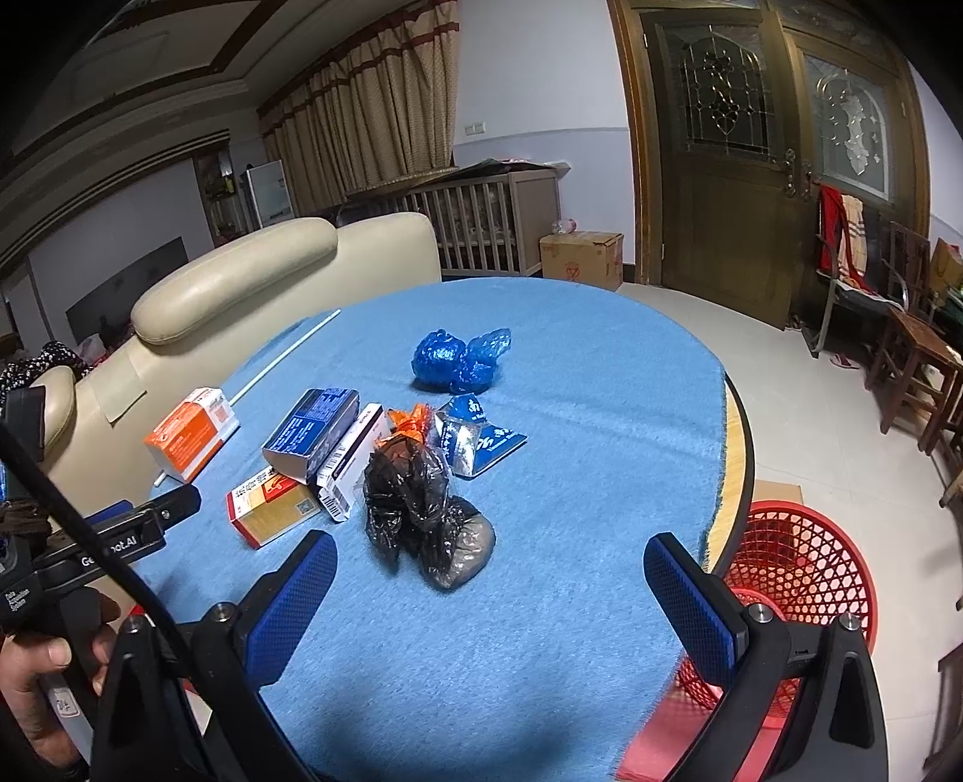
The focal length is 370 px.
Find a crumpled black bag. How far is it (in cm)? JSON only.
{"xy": [422, 512], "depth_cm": 22.5}
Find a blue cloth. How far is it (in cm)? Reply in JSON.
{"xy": [602, 421], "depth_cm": 37.5}
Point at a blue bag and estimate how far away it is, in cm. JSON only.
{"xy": [461, 361], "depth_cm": 43.3}
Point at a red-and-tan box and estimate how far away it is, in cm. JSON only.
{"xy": [271, 503], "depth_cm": 28.5}
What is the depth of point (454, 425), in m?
0.350
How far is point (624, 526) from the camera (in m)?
0.273
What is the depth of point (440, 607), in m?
0.240
